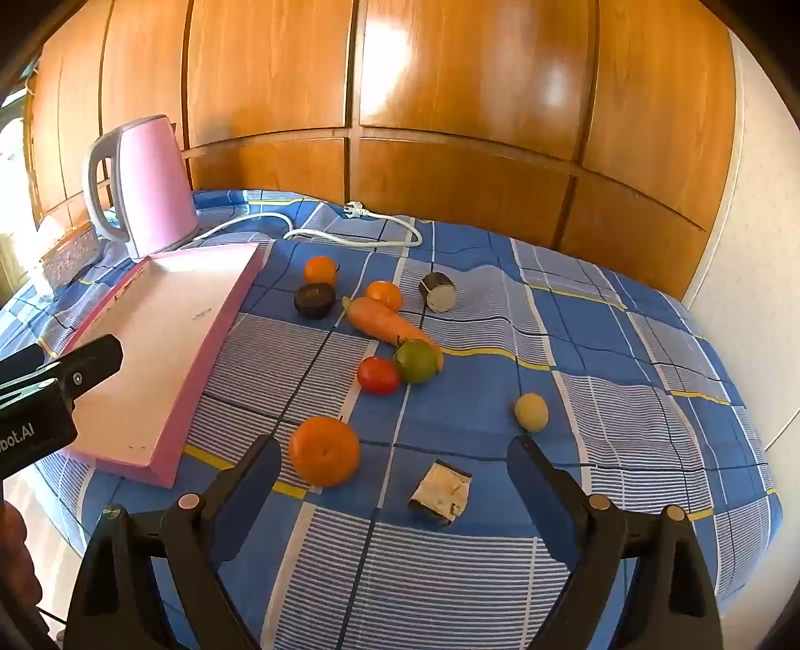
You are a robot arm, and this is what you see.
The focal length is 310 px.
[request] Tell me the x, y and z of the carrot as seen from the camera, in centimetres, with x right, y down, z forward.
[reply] (-2.1, -2.9, 26.0)
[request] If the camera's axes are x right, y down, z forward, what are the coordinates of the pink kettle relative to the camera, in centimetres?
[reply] (-36.6, -23.7, 31.2)
